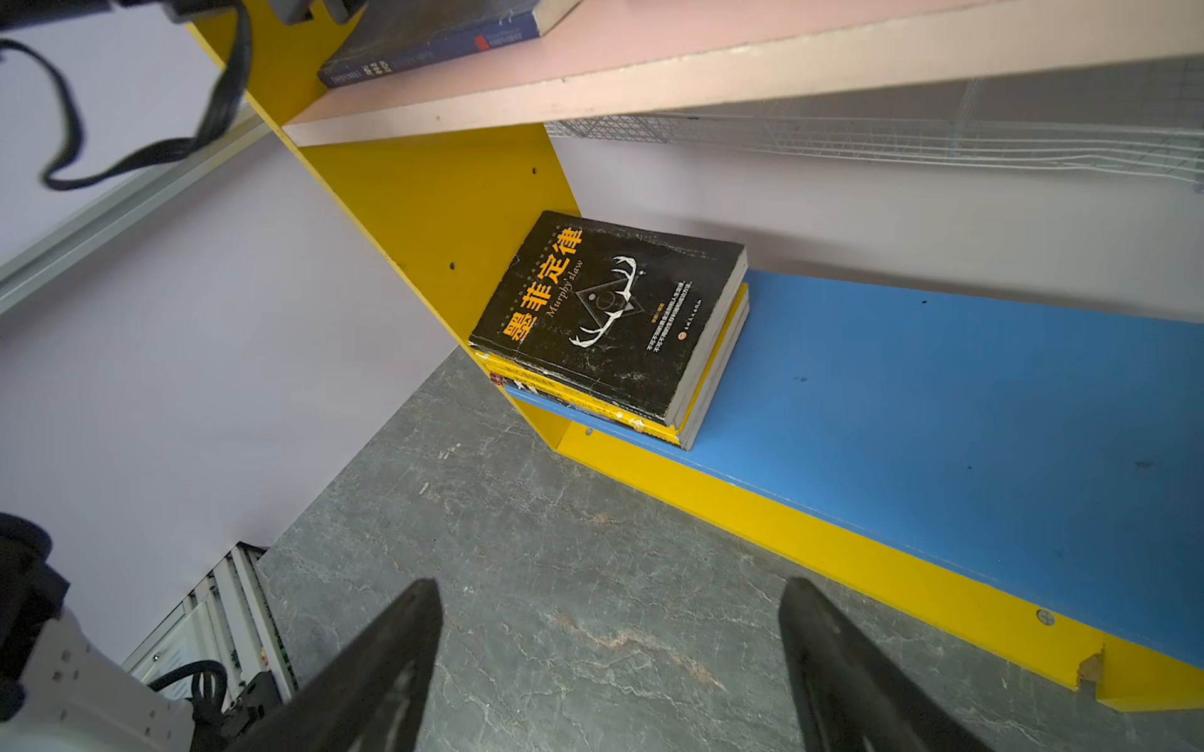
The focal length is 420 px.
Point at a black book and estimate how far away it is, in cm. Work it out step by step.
Location: (608, 306)
Edge pixels: (573, 387), (638, 229)
Span in pixels = sqrt((638 - 573)^2 + (387 - 229)^2) = 171 px
Real span ≈ 14.8 cm
Depth = focal length * real span / span in pixels = 420 * 14.8 / 171 = 36.4 cm
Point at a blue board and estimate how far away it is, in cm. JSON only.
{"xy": [984, 432], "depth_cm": 27.5}
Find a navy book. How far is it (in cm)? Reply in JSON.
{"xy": [407, 35], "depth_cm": 22.0}
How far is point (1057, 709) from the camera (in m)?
0.293
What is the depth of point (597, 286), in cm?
36.5
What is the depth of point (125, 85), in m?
0.425
